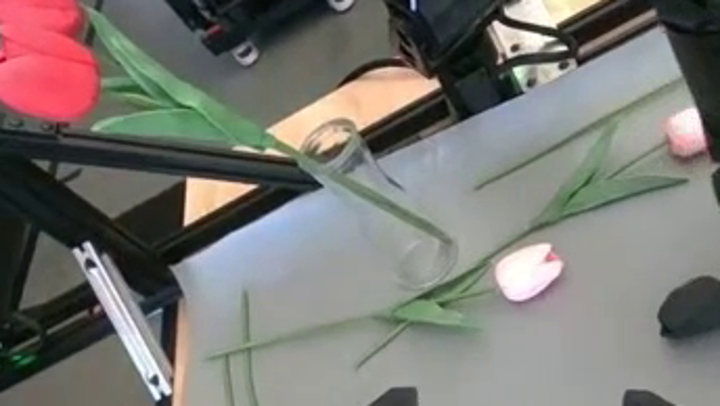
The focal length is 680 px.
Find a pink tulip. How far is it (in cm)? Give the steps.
Position in the image: (530, 268)
Edge pixels: (502, 289), (551, 253)
Apparent size = √((551 − 502)² + (289 − 253)²) = 61 px
Real size ≈ 4.2 cm
Distance from the camera = focal length × real size / apparent size = 680 × 4.2 / 61 = 46.8 cm
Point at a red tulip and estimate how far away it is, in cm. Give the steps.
Position in the image: (42, 72)
Edge pixels: (31, 117), (54, 34)
Apparent size = √((54 − 31)² + (117 − 34)²) = 86 px
Real size ≈ 4.0 cm
Distance from the camera = focal length × real size / apparent size = 680 × 4.0 / 86 = 31.6 cm
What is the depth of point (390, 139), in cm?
64.0
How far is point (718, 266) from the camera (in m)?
0.438
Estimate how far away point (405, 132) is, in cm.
63.6
